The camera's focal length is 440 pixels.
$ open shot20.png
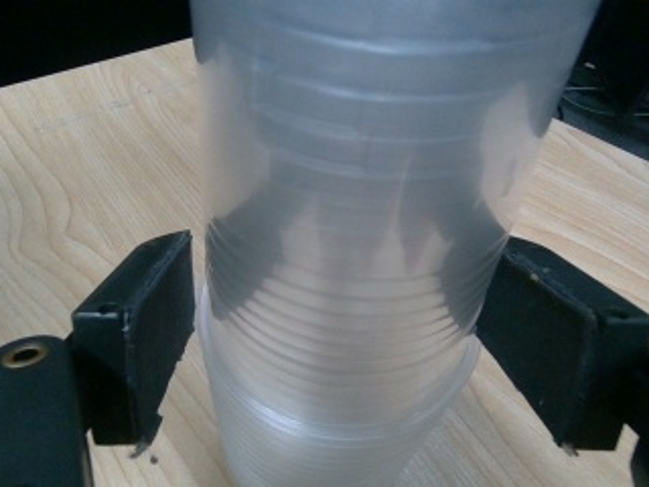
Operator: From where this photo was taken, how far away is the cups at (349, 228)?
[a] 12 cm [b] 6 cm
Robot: b
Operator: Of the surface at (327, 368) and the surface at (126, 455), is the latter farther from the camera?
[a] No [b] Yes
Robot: b
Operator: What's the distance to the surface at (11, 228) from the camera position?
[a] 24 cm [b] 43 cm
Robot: a
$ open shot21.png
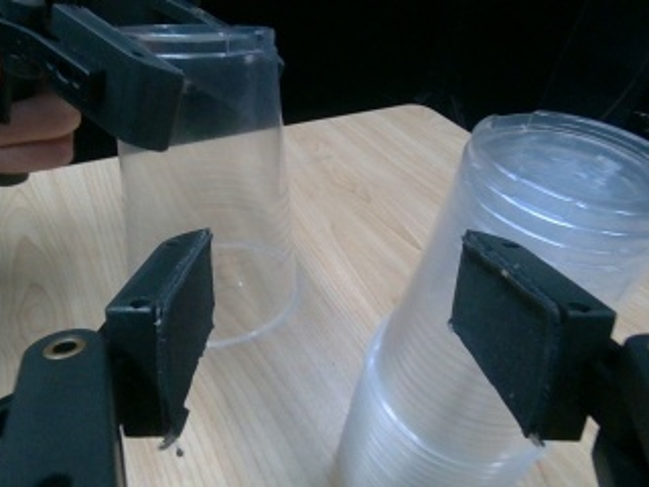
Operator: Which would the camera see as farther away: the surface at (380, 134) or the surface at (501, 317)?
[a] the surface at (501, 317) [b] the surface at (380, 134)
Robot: b
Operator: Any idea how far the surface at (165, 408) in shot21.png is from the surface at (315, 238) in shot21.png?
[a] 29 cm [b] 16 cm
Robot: a
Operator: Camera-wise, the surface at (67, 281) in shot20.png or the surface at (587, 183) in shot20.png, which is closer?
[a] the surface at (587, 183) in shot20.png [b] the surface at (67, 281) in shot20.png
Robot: b
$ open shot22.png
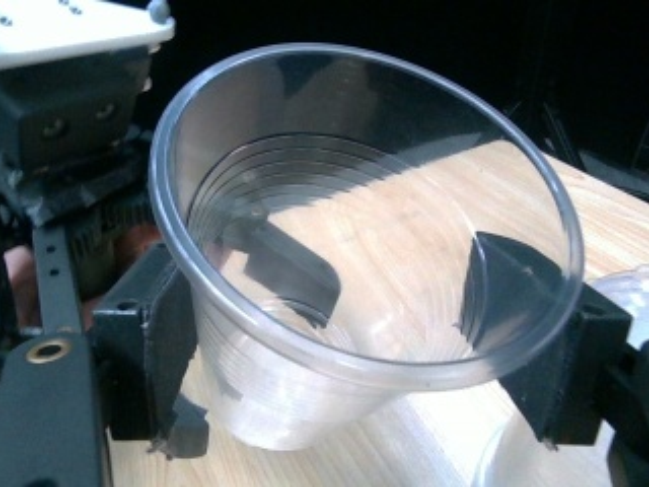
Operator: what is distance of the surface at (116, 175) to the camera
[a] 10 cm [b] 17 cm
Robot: b
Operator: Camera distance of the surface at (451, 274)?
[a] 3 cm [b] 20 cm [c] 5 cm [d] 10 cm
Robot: d
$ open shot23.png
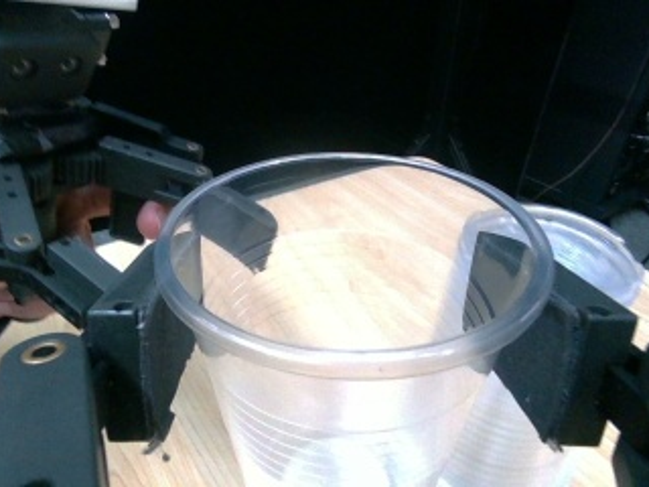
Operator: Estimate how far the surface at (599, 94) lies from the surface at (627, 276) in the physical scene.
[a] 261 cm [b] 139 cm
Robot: b
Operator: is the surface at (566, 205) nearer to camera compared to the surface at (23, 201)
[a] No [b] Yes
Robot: a
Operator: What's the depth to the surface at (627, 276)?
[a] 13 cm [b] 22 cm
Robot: a
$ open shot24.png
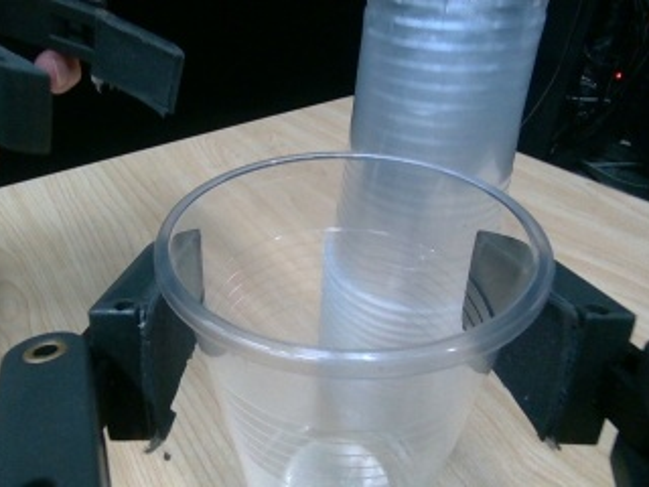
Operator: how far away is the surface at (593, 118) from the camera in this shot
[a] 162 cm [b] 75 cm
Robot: a
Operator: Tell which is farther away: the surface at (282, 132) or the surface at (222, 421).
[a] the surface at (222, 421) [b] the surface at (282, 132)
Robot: b
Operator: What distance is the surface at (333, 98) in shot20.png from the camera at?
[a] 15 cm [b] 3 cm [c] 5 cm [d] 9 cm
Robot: c
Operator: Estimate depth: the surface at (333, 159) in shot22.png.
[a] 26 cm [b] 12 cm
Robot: b
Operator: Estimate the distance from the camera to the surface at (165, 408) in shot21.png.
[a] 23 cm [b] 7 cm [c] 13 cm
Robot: b
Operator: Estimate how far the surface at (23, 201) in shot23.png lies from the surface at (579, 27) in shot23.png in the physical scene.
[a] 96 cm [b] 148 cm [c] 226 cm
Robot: b
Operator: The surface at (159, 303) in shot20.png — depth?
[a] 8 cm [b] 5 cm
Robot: a
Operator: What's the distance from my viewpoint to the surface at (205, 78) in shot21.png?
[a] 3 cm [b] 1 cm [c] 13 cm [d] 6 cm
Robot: c
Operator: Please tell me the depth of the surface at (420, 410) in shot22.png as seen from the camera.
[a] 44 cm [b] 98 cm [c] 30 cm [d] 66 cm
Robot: c
